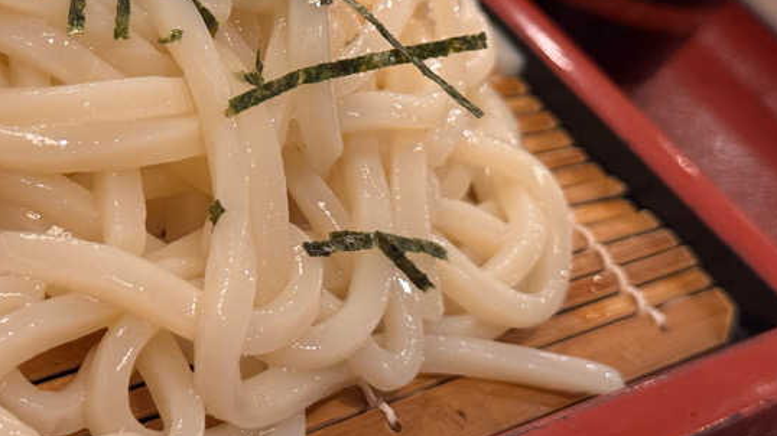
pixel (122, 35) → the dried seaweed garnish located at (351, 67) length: 0.034 meters.
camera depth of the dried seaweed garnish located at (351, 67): 0.225 meters.
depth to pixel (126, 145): 0.220 meters.
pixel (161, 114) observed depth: 0.222 meters.
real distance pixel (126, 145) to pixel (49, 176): 0.014 meters.
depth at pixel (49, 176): 0.226 meters.
